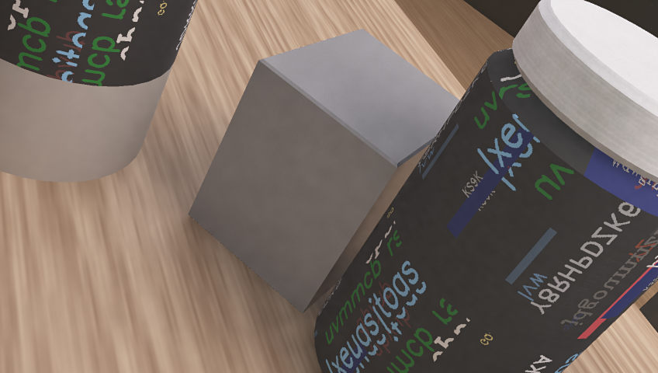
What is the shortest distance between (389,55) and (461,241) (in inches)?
4.20

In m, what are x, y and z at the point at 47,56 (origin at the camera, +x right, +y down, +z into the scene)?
(-0.080, -0.037, 0.203)

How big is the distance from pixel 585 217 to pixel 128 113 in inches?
5.78

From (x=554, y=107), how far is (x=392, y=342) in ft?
0.25

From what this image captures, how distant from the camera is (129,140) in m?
0.24

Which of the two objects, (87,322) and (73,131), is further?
(73,131)

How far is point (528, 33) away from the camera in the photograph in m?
0.17

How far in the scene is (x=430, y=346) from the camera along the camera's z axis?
185mm

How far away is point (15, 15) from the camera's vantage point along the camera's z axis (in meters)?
0.20

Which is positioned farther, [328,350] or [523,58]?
[328,350]

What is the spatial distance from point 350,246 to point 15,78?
4.43 inches

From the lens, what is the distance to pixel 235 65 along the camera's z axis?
0.35 metres

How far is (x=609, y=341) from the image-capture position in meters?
0.31

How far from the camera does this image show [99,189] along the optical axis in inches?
9.46

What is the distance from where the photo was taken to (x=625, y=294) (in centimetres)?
17.1

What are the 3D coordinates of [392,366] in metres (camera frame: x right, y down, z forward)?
(0.017, 0.049, 0.194)

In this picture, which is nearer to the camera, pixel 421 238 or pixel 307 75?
pixel 421 238

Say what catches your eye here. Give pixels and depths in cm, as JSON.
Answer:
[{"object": "block", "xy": [317, 159], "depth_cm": 21.4}]
